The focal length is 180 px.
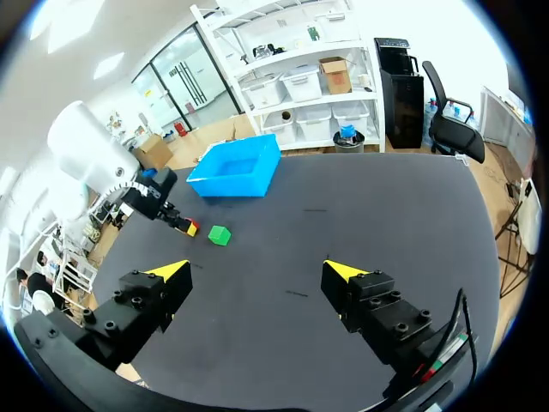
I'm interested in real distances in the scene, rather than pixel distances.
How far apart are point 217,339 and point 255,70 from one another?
205.0 cm

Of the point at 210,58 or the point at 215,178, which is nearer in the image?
the point at 215,178

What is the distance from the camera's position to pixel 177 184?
0.642m

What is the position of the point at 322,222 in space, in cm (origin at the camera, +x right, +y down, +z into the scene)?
(10.5, 4.0, 31.5)

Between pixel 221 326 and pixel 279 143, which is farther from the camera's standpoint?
pixel 279 143

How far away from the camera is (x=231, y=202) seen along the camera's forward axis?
44.8 cm

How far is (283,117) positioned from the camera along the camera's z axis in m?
1.369

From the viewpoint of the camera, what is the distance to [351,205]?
31.3 cm

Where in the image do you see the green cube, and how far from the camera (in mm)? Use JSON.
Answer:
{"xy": [220, 234], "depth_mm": 350}

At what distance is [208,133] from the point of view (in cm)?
316.5

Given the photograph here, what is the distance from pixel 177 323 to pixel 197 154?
8.884ft

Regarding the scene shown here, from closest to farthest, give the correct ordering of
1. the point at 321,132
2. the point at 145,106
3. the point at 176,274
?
the point at 176,274
the point at 321,132
the point at 145,106

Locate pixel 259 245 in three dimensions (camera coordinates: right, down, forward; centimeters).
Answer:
(-0.9, 8.5, 33.3)

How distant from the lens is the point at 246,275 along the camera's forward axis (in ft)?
0.985

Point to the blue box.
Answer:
(236, 172)

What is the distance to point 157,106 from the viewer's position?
365.2 cm

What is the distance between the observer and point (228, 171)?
0.553 metres

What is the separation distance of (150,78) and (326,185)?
4.911 meters

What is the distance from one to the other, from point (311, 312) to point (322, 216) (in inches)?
6.80
